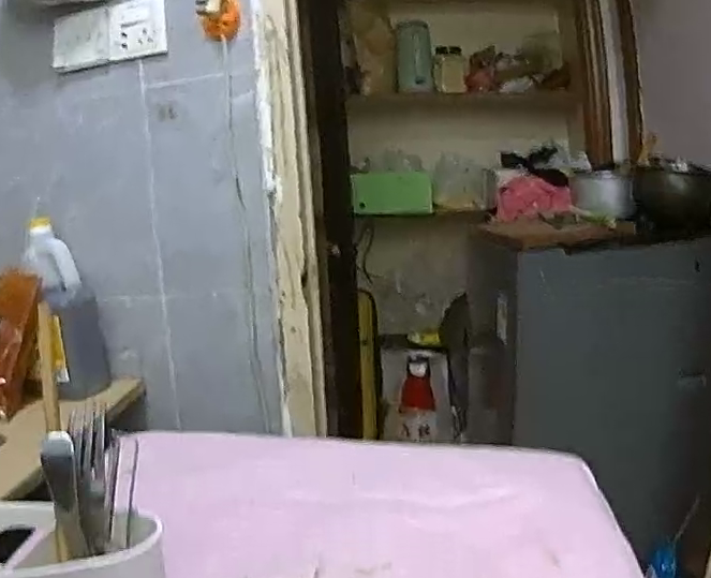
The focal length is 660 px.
Query: which one closer to camera, pixel (560,76) or pixel (665,426)?
Result: pixel (665,426)
Query: Where along the depth axis is pixel (334,483), counting from the camera? Use metres.
Result: roughly 0.56 m
Query: Straight-line distance, pixel (334,483) to pixel (665,426)? Use metres.
Result: roughly 0.97 m
